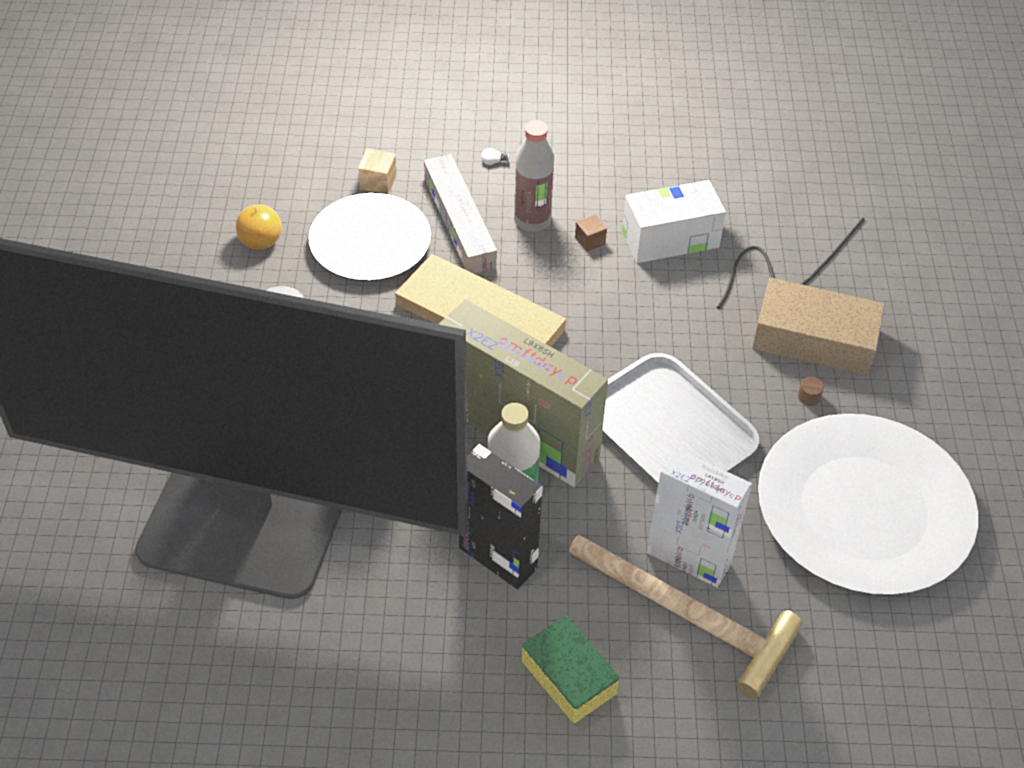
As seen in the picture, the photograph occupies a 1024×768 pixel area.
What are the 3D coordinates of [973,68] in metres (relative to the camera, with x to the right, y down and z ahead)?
(0.745, -0.509, 2.318)

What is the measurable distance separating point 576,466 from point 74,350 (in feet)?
1.970

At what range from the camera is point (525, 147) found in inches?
77.26

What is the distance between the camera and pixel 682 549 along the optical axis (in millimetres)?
1676

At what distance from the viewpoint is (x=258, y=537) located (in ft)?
5.620

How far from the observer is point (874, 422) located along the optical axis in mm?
1831

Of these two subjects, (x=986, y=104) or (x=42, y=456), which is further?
(x=986, y=104)

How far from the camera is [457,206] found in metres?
2.039

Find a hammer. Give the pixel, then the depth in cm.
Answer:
(700,615), 164.2 cm

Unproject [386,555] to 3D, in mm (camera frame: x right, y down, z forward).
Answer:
(-150, 204, 1712)

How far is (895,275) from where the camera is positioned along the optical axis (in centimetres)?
202.2

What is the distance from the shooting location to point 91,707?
62.23 inches

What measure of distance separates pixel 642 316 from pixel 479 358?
329 mm

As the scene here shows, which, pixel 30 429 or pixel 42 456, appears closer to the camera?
pixel 30 429

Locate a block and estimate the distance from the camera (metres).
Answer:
[377,171], 2.074 metres

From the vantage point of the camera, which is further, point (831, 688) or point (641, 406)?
point (641, 406)

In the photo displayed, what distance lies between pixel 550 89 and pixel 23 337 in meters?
1.020

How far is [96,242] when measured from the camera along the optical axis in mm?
2031

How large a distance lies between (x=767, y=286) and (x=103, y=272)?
907 mm
